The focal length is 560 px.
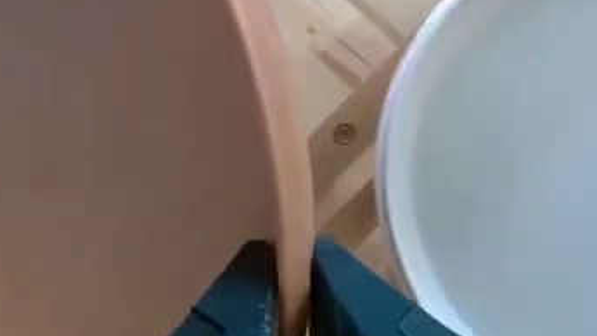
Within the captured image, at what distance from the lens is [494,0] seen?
8.64 inches

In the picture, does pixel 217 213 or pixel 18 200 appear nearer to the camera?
pixel 217 213

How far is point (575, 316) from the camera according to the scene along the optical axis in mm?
219

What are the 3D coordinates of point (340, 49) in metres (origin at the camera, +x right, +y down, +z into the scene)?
(0.027, -0.083, 0.398)

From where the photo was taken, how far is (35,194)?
0.522ft

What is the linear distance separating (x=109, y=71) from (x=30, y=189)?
1.99 inches

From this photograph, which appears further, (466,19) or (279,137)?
(466,19)

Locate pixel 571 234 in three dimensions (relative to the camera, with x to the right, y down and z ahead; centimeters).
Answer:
(10.1, 2.5, 22.2)

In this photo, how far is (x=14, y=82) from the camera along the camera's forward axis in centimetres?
15.7

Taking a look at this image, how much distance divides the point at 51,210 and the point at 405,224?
12.0 cm

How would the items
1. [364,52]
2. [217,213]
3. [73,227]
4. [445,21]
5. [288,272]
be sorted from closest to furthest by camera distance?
1. [288,272]
2. [217,213]
3. [73,227]
4. [445,21]
5. [364,52]

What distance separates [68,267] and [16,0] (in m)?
0.077

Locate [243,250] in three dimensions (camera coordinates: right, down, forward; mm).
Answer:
(-10, 15, 99)

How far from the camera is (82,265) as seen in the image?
0.152 meters

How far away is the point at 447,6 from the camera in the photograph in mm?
205

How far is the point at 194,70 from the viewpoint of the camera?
0.396ft

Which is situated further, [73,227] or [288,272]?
[73,227]

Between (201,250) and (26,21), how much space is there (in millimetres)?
83

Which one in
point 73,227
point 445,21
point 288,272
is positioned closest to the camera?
point 288,272

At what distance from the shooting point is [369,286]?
0.278 ft

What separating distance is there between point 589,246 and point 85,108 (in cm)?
18.7

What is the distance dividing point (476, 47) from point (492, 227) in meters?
0.069

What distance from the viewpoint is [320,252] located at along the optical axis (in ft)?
0.319
